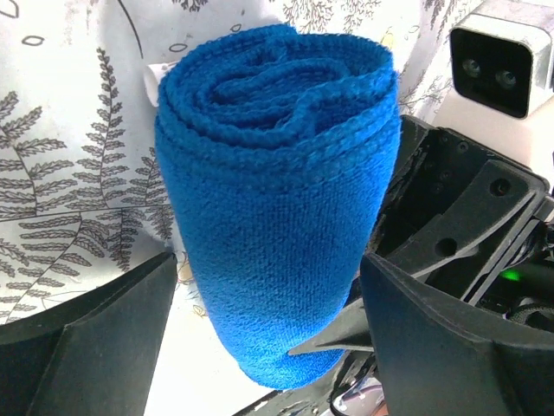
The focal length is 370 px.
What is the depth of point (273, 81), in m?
0.10
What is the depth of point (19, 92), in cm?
8.7
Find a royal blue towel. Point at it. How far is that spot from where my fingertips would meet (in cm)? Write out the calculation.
Where the fingertips would meet: at (266, 260), depth: about 14.9 cm
Royal blue towel: at (273, 225), depth: about 9.8 cm
Forward = object depth - fingertip depth = 9.8 - 14.9 = -5.1 cm
Right of the fingertips: about 0.2 cm
Down from the fingertips: about -1.6 cm
Straight-line distance = sqrt(forward^2 + right^2 + down^2) = sqrt((-5.1)^2 + 0.2^2 + (-1.6)^2) = 5.3 cm
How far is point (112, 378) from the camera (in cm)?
9.2
